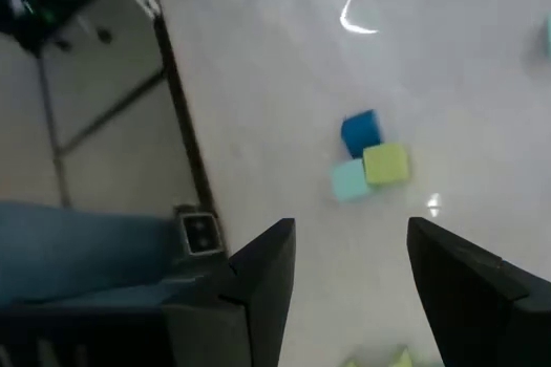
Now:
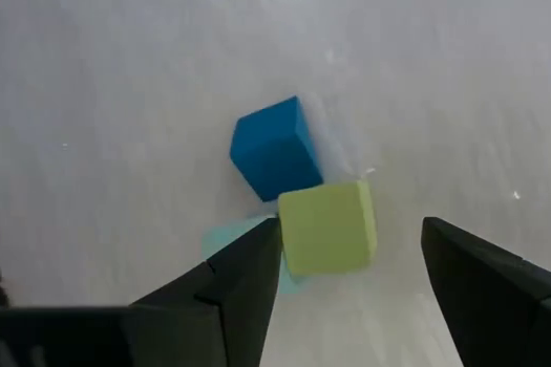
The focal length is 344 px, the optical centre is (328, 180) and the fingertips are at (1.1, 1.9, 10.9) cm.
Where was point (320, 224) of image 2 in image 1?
[383, 158]
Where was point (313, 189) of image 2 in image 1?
[379, 146]
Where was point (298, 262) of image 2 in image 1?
[371, 177]
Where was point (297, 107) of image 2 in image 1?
[372, 114]
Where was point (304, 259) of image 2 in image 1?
[376, 173]
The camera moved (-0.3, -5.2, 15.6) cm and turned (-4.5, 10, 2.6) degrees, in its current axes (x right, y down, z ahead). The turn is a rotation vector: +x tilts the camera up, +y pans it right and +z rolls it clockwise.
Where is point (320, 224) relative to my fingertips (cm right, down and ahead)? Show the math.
In image 1: (383, 158)
Lens distortion: small
With the camera's turn undone = (383, 158) rotated by (4.5, -10, -2.6) degrees = (321, 130)
Disparity in y = 130 - 224 = -94 px
Pixels from centre = 130 - 180 = -50 px
Depth = (focal length * move down - pixels from centre * move ahead) / disparity = (344 * (-5.2) - (-50) * 15.6) / (-94) = (-1788.8 - (-780)) / (-94) = -1008.8 / (-94) = 10.7 cm
Right of the camera = (x - centre x) * depth / focal length = (320 - 328) * 10.7 / 344 = -0.2 cm
Down from the camera = (y - centre y) * depth / focal length = (224 - 180) * 10.7 / 344 = 1.4 cm
Offset = (right, down, depth) - fingertips = (-0.2, 1.4, 10.7) - (1.1, 1.9, 10.9) = (-1.3, -0.5, -0.2) cm
Between the fingers? yes
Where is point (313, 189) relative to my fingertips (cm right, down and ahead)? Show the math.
In image 1: (379, 146)
Lens distortion: small
With the camera's turn undone = (379, 146) rotated by (4.5, -10, -2.6) degrees = (317, 118)
Disparity in y = 118 - 189 = -71 px
Pixels from centre = 118 - 180 = -62 px
Depth = (focal length * move down - pixels from centre * move ahead) / disparity = (344 * (-5.2) - (-62) * 15.6) / (-71) = (-1788.8 - (-967.2)) / (-71) = -821.6 / (-71) = 11.6 cm
Right of the camera = (x - centre x) * depth / focal length = (313 - 328) * 11.6 / 344 = -0.5 cm
Down from the camera = (y - centre y) * depth / focal length = (189 - 180) * 11.6 / 344 = 0.3 cm
Offset = (right, down, depth) - fingertips = (-0.5, 0.3, 11.6) - (1.1, 1.9, 10.9) = (-1.6, -1.6, 0.7) cm
Between the fingers? maybe
